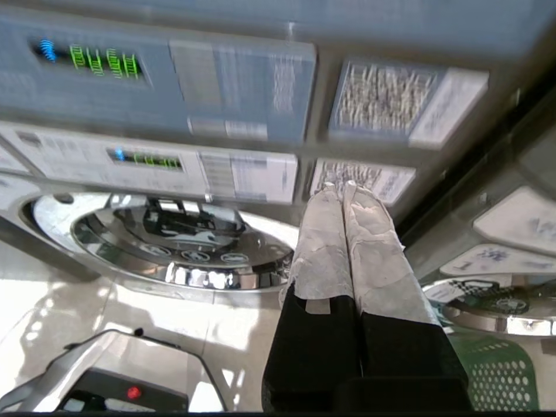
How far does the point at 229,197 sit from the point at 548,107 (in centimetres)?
32.8

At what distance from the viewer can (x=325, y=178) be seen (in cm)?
40.5

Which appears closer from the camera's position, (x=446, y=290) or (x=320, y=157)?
(x=320, y=157)

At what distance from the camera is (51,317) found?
1241 mm

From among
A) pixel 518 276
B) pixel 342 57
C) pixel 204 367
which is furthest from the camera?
pixel 204 367

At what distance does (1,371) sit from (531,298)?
1408 mm

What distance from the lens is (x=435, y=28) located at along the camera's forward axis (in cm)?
21.3

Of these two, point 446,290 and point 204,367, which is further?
point 204,367

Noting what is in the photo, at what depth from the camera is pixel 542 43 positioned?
0.716 feet

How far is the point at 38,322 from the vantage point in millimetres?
1234

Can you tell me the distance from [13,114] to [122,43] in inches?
6.10

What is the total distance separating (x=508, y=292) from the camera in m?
0.65

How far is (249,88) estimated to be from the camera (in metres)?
0.27

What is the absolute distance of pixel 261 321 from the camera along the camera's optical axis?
1245mm

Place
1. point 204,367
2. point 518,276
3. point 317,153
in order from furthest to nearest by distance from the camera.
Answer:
point 204,367, point 518,276, point 317,153

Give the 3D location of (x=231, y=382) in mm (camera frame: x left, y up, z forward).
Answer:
(140, -528, 1173)

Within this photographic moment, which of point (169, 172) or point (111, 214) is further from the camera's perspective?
point (111, 214)

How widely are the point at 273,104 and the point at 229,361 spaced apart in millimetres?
1074

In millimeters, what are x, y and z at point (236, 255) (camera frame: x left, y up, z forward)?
(77, -89, 738)

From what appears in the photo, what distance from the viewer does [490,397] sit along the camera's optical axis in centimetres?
106.2

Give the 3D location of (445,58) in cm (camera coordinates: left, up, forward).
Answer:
(-10.6, 9.4, 23.3)

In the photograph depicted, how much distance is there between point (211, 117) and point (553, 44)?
0.24 m

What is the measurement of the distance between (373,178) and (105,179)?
11.42 inches
